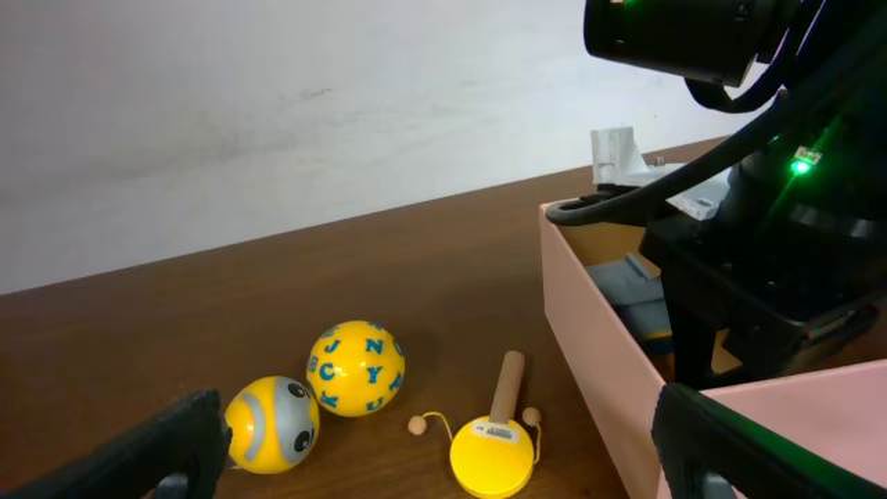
In relation to the wooden handle, is the ball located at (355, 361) right or left in the image?
left
Is it true that advancing the gripper 10 centimeters would make its fingertips undershoot the wooden handle? (yes/no)
yes
